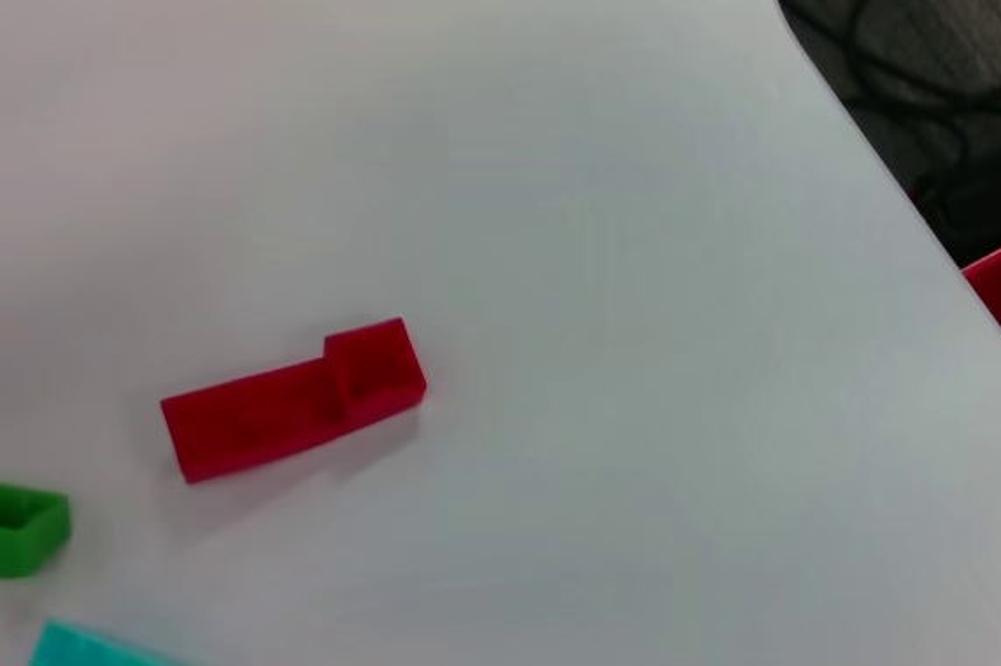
The real-world width of the red L-shaped block is close to 0.7 inches.
Measured end to end, the red L-shaped block is approximately 1.9 inches.
The camera is separated from the white table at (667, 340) by 8.4 inches.
